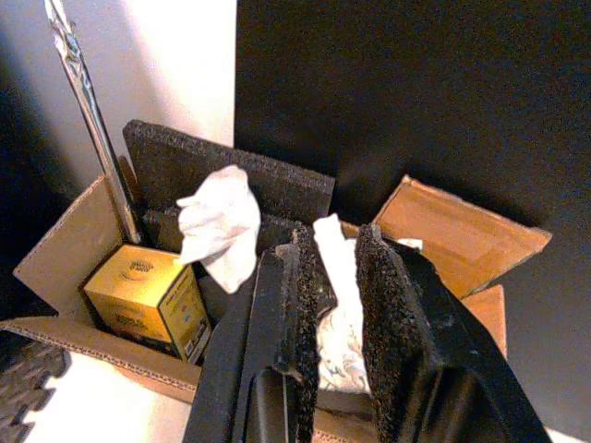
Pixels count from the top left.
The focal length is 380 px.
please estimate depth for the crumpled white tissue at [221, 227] 40.0 centimeters
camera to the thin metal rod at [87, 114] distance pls 38.8 centimeters
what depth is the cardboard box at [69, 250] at 41.7 centimeters
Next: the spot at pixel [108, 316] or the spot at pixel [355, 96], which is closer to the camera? the spot at pixel [355, 96]
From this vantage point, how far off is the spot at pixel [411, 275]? 7.6 centimeters
